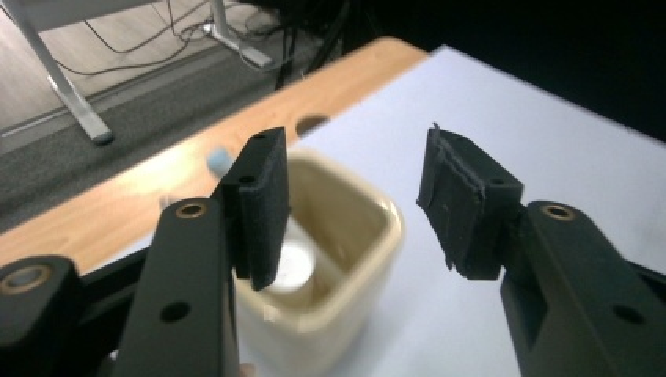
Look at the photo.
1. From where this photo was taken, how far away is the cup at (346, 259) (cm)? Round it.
21 centimeters.
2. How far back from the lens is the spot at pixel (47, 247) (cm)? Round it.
28 centimeters.
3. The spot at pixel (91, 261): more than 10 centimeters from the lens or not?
Yes.
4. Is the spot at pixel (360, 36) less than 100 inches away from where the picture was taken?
Yes.
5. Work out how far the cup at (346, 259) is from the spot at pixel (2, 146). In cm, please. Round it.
151 centimeters.
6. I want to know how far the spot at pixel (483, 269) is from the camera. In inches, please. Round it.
4 inches.
